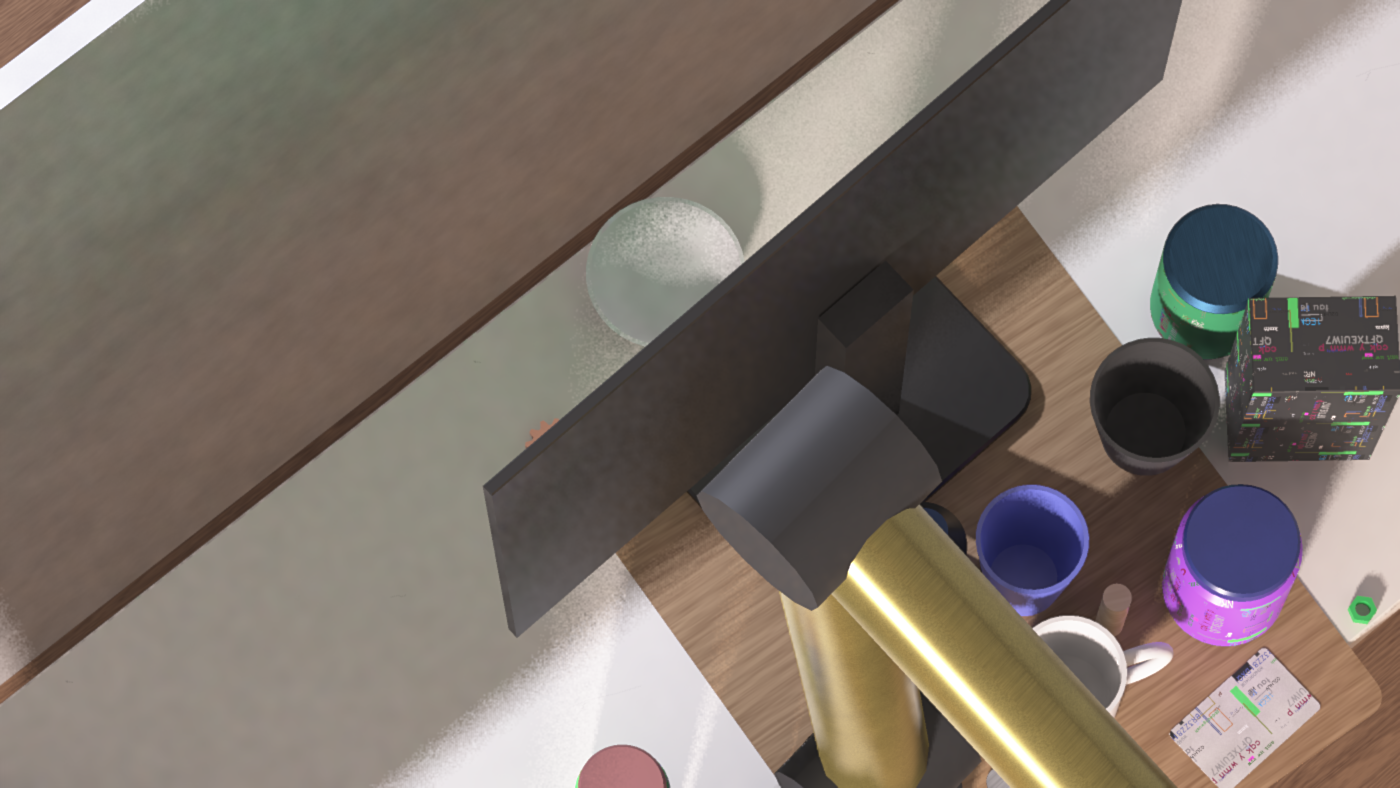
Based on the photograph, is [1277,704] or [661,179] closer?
[1277,704]

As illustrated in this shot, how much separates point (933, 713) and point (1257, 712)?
10.83 inches

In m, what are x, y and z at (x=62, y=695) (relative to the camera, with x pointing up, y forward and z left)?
(-0.195, 3.214, 0.412)

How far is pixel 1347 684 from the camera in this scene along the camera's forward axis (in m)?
3.211

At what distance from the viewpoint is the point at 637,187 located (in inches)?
156.73

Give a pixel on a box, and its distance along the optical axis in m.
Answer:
(1312, 378), 3.100 m

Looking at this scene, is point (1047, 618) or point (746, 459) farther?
point (1047, 618)

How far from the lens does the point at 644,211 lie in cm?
328.2

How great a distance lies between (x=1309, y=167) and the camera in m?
3.310

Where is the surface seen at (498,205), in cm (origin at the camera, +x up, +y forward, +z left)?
(14.3, 376.2, 15.2)

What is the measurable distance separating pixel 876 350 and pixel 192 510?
3.116ft

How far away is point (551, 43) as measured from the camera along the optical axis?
353.7 centimetres

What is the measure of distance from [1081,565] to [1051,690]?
1.706ft

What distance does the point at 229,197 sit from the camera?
3327 millimetres

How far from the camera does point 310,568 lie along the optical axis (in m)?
3.237

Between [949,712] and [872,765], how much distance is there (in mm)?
338

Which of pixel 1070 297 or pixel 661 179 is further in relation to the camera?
pixel 661 179

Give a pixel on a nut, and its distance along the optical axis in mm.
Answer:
[1362, 618], 3215 mm

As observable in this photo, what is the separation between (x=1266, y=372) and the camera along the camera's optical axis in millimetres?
3101
